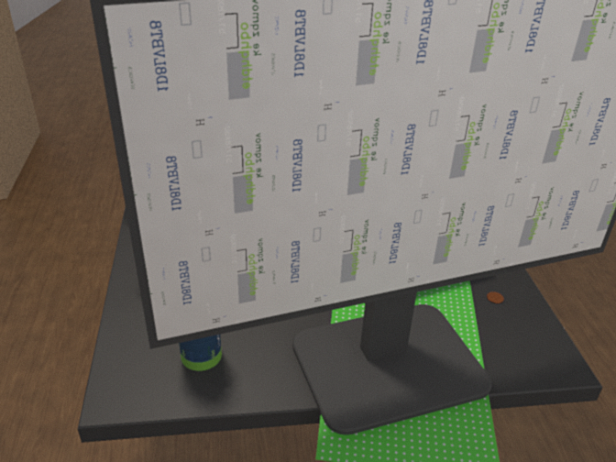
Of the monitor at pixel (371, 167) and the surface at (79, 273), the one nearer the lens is the monitor at pixel (371, 167).
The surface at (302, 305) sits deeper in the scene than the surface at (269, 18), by 19 cm.
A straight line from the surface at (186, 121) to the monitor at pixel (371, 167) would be 19 cm long.
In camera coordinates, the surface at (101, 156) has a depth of 274 cm.
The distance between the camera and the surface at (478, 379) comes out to 76 cm.
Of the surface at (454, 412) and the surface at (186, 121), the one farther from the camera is the surface at (454, 412).
